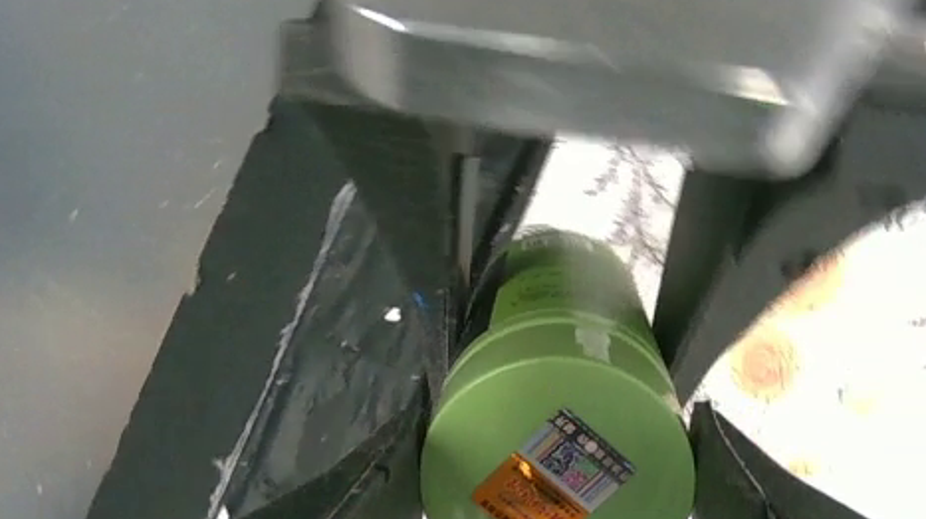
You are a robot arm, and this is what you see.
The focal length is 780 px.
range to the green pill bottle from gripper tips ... 1.5 centimetres
